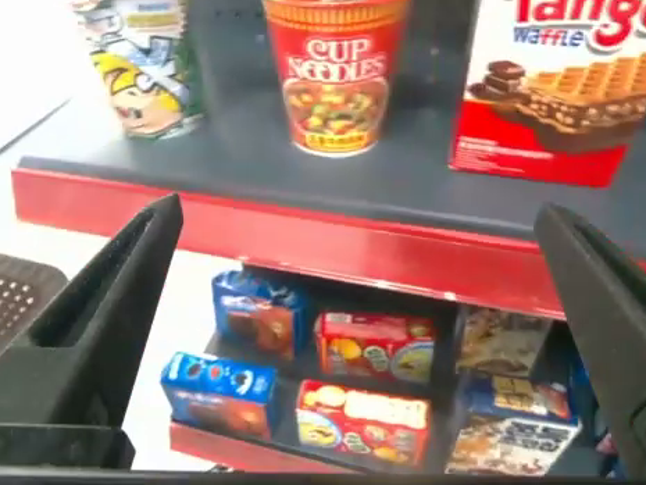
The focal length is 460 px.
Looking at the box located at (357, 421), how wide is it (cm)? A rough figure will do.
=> ~7 centimetres.
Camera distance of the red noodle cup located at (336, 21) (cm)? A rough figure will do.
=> ~24 centimetres.
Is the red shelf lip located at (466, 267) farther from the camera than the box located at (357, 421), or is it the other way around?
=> The box.
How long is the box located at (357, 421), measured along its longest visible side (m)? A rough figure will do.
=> ~0.15 metres.
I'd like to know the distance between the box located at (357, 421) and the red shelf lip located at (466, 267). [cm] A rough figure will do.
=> ~32 centimetres.
